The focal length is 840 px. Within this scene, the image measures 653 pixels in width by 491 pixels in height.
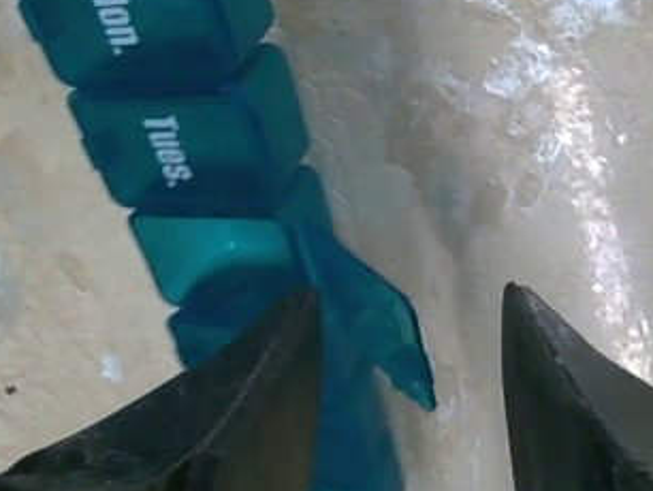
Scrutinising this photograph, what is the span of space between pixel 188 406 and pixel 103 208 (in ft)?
0.575

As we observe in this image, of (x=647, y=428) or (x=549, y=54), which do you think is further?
(x=549, y=54)

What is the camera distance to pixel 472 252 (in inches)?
9.47

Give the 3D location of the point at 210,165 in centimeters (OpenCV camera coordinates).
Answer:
(-2.2, -1.6, 16.5)

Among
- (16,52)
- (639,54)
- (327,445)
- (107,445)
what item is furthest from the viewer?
(16,52)

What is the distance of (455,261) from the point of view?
0.793 ft

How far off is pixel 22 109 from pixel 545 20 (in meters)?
0.157

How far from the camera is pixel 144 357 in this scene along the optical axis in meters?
0.262

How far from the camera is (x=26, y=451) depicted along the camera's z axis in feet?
0.892

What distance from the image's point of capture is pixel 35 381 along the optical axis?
269 millimetres

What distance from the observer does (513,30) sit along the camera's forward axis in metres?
0.231

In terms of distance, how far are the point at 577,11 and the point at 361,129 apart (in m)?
0.070

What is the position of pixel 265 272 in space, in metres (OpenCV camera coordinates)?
(-0.012, 0.005, 0.179)

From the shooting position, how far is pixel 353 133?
0.796 feet

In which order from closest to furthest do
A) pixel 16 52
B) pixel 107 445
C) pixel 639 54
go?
pixel 107 445
pixel 639 54
pixel 16 52

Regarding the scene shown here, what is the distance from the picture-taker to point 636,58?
0.226 meters

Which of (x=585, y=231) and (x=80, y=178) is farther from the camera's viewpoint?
(x=80, y=178)

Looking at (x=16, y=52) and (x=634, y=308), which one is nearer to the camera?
(x=634, y=308)

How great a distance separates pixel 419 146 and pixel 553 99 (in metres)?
0.040

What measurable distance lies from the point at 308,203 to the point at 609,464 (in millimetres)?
111

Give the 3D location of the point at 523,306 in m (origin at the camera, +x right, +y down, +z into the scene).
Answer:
(0.031, 0.009, 0.129)

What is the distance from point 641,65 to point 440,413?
11.6 centimetres

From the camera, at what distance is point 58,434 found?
269 millimetres
